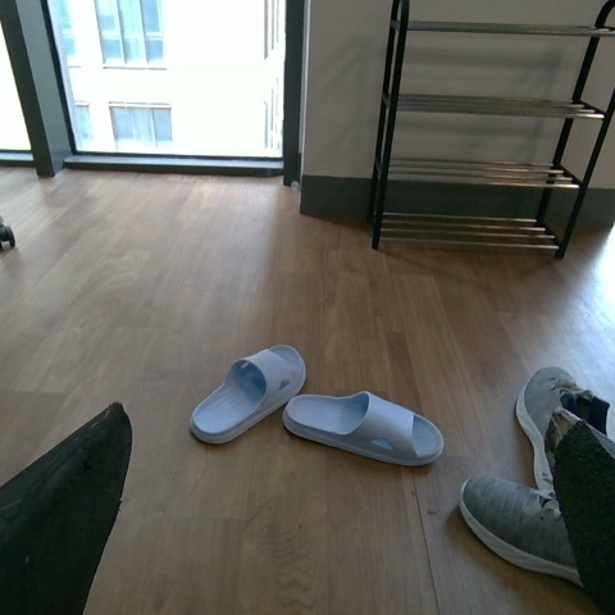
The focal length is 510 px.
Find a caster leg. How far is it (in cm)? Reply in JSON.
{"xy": [1, 233], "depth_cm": 128.6}
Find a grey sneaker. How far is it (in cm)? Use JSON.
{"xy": [514, 518], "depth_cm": 59.2}
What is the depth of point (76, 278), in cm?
115.6
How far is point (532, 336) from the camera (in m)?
0.969
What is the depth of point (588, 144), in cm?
132.6
